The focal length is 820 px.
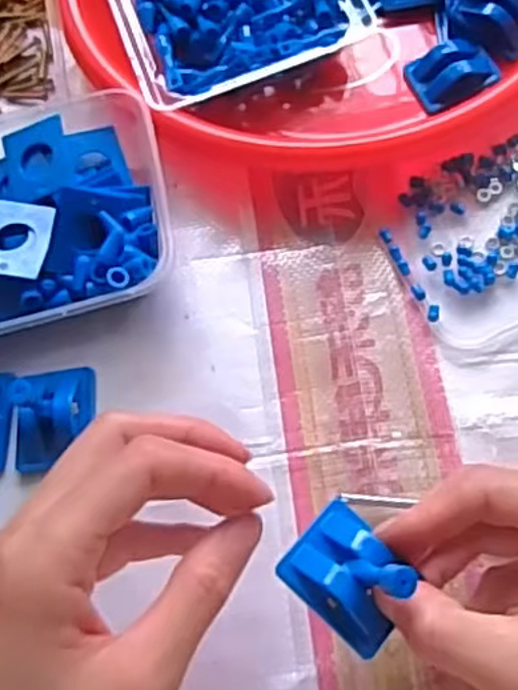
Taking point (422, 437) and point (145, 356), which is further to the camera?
point (145, 356)

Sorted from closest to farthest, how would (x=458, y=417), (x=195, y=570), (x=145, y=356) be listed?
1. (x=195, y=570)
2. (x=458, y=417)
3. (x=145, y=356)

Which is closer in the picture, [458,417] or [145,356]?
[458,417]

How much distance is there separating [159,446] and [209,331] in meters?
0.135

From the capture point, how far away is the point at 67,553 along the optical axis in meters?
0.254

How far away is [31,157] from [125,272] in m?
0.089

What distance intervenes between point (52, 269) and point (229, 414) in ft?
0.349

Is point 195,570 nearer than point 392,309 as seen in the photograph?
Yes

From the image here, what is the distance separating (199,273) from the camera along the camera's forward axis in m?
0.410

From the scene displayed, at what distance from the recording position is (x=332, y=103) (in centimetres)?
45.4

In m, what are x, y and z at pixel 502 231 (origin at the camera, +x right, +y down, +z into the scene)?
(0.117, -0.055, 0.382)

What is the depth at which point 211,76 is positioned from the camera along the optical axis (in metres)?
0.420

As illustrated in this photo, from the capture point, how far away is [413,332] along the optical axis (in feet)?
1.244

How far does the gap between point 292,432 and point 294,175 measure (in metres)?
0.134

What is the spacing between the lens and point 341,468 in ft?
1.196

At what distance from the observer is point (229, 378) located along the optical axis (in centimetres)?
39.0

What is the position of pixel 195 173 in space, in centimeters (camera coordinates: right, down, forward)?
(-3.4, -9.1, 43.2)

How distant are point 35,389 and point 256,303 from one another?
10.7cm

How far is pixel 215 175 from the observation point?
43.0 centimetres

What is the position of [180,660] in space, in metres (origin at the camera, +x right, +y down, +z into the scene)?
(-0.022, 0.091, 0.260)

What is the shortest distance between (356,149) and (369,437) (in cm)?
15.1

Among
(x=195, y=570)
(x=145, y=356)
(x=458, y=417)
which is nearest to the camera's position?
(x=195, y=570)

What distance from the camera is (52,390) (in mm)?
388
